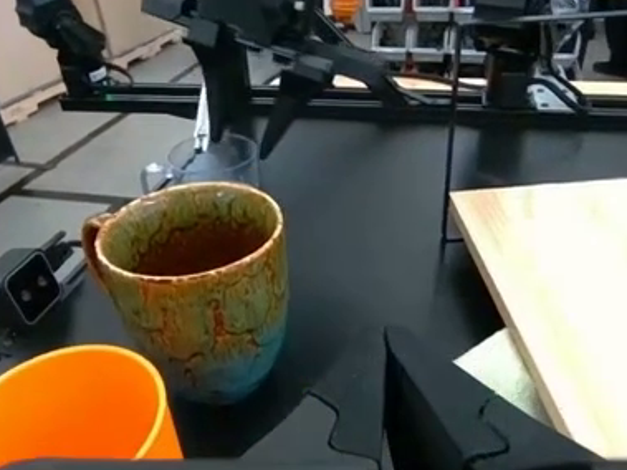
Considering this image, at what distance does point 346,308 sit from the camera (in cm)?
40.8

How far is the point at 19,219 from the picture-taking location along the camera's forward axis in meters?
2.50

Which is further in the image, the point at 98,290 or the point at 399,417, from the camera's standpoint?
the point at 98,290

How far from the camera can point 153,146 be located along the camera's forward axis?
312.9cm

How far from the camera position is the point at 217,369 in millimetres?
294

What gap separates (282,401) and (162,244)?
124 millimetres

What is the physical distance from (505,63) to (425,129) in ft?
0.40

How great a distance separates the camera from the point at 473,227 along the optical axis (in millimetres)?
402

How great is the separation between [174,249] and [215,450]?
0.12 m

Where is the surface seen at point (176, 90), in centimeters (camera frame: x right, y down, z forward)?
(-20.4, -21.5, 81.5)

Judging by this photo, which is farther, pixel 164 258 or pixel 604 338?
pixel 164 258

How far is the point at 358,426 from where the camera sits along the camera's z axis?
6.3 cm

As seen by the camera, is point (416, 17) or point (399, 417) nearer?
point (399, 417)

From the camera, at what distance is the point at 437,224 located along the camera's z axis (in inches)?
19.69

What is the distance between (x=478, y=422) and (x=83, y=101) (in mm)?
887

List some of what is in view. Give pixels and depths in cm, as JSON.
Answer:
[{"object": "socket", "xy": [30, 280], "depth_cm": 40.3}]

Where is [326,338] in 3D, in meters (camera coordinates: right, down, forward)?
(0.010, 0.074, 0.383)

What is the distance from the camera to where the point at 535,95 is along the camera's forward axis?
0.69 meters
